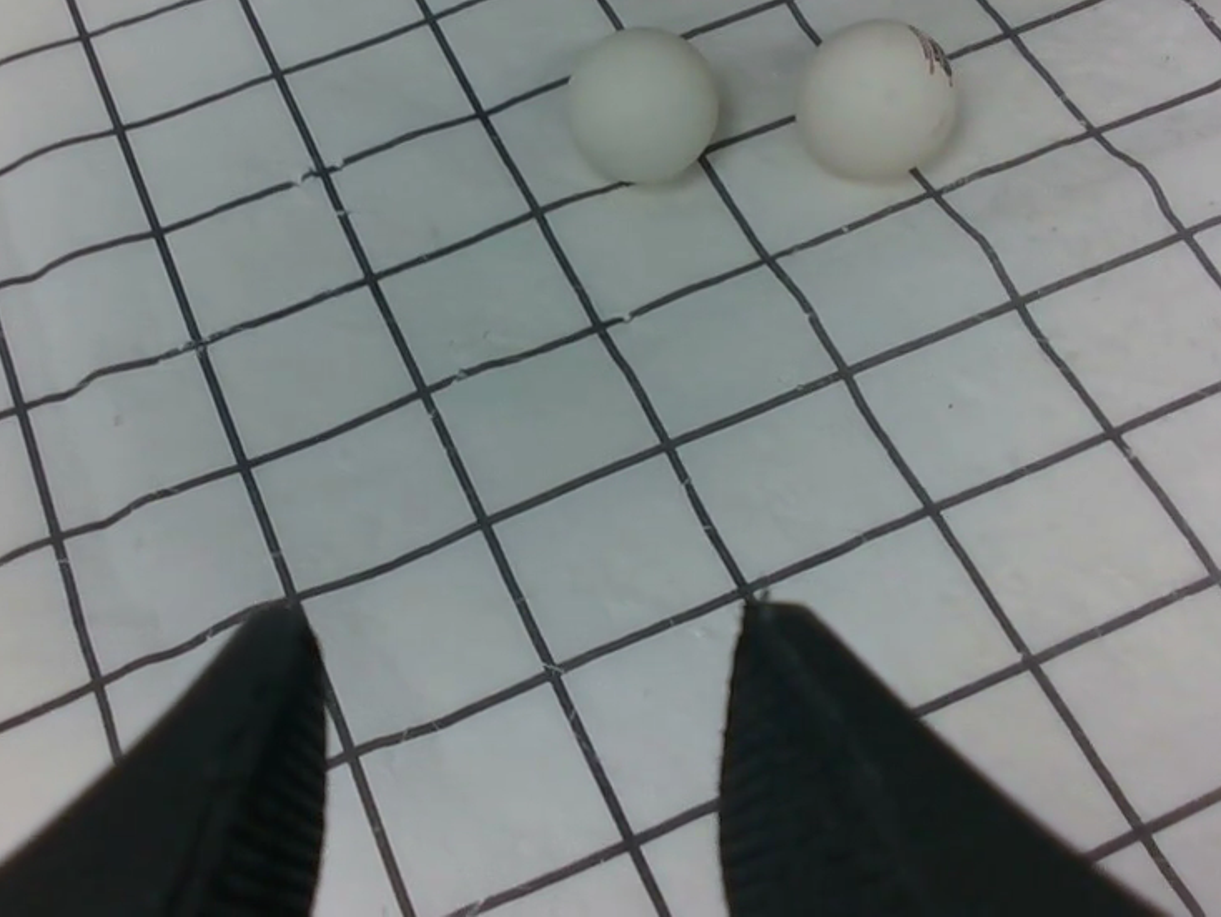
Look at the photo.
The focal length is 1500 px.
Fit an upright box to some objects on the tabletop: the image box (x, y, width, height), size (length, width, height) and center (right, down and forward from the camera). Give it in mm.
1. white ball: [797, 20, 163, 161]; [35, 27, 39]; [68, -90, 393] mm
2. white ball: [567, 28, 153, 157]; [37, 29, 35]; [8, -91, 396] mm

